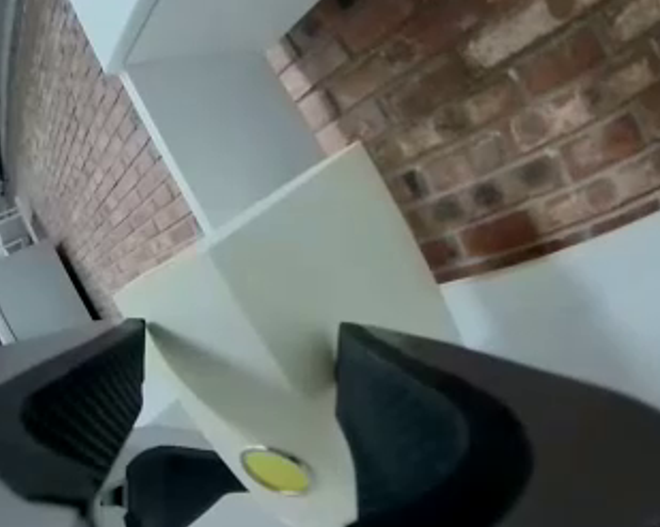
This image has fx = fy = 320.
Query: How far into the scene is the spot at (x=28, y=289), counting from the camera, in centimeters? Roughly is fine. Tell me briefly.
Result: Seen from the camera, the spot at (x=28, y=289) lies at a depth of 155 cm.
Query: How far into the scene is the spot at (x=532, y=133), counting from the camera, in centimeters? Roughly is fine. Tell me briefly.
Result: Seen from the camera, the spot at (x=532, y=133) lies at a depth of 39 cm.
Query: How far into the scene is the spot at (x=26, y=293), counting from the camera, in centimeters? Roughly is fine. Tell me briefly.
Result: Seen from the camera, the spot at (x=26, y=293) lies at a depth of 154 cm.
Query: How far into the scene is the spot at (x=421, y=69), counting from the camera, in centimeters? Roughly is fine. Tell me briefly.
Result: Seen from the camera, the spot at (x=421, y=69) lies at a depth of 40 cm.
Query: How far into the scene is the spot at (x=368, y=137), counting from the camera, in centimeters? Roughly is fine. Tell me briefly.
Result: Seen from the camera, the spot at (x=368, y=137) lies at a depth of 48 cm.
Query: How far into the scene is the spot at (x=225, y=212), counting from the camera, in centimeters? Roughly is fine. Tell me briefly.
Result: Seen from the camera, the spot at (x=225, y=212) lies at a depth of 29 cm.
